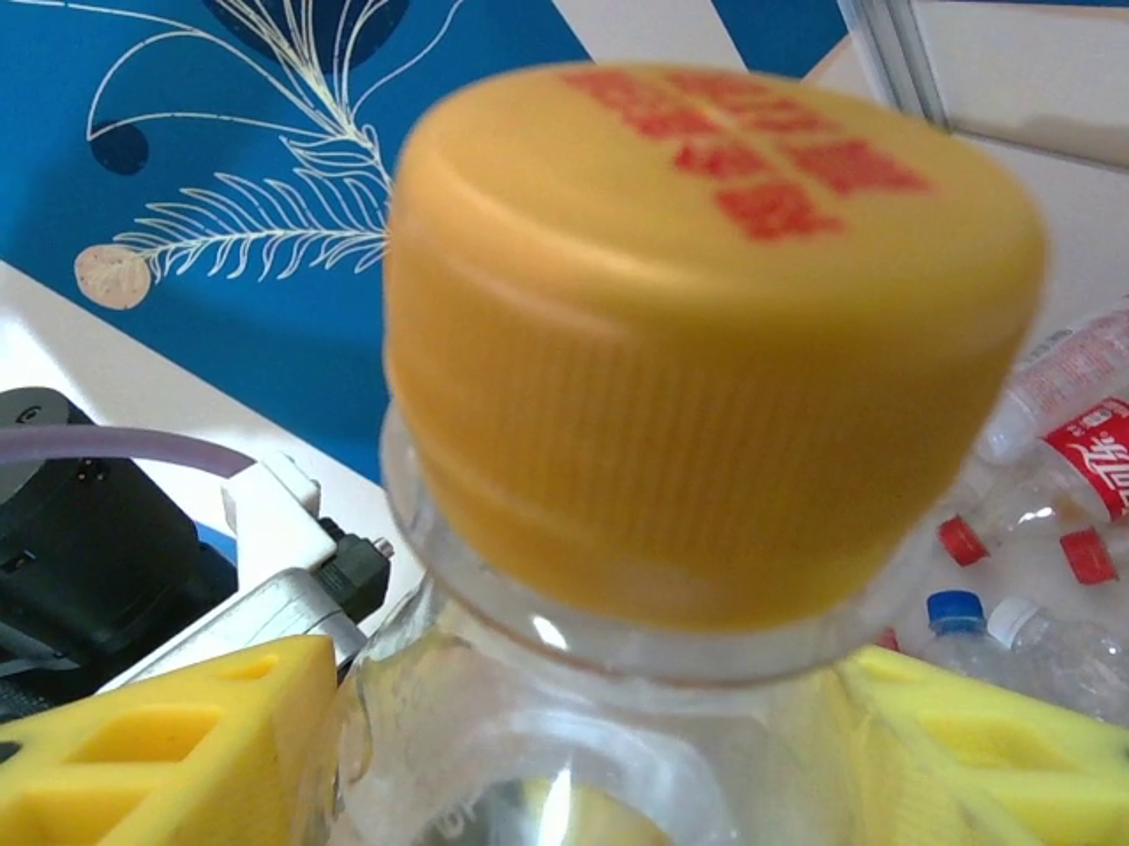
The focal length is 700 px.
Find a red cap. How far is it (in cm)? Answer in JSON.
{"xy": [962, 545], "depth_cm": 43.4}
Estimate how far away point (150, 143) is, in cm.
47.4
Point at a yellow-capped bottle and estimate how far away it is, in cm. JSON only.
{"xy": [711, 312], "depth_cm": 5.4}
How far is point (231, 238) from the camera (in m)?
0.525
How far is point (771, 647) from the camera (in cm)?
7.1
